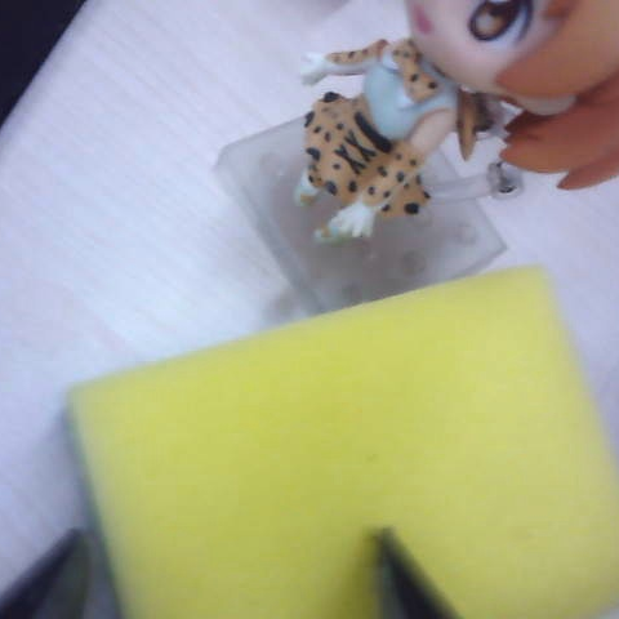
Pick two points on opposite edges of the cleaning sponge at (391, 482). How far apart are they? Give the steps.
Physical span ≈ 9.8 cm
Endpoints: (109, 558), (600, 427)
Span in the image = √((600 − 109)² + (558 − 427)²) = 508 px
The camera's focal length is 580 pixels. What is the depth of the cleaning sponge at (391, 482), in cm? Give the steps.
Depth = focal length × physical span ÷ span in the image = 580 × 9.8 ÷ 508 = 11.2 cm
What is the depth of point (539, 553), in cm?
10.9
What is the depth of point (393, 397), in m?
0.11
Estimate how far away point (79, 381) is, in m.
0.13
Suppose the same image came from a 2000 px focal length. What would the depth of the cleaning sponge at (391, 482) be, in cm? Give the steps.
Depth = focal length × physical span ÷ span in the image = 2000 × 9.8 ÷ 508 = 38.6 cm
